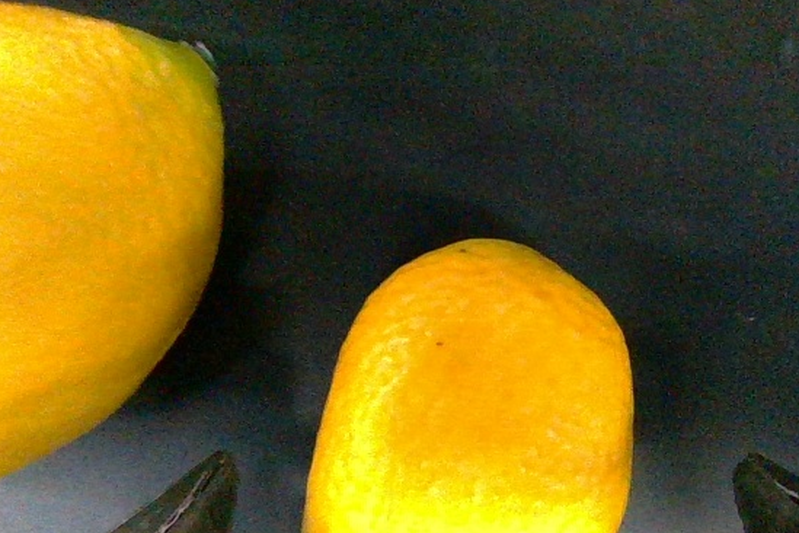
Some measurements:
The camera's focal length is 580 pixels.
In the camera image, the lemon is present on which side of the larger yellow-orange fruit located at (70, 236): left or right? right
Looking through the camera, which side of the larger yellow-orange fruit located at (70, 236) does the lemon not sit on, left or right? left
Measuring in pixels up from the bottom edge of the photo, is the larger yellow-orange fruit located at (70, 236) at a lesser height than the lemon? no
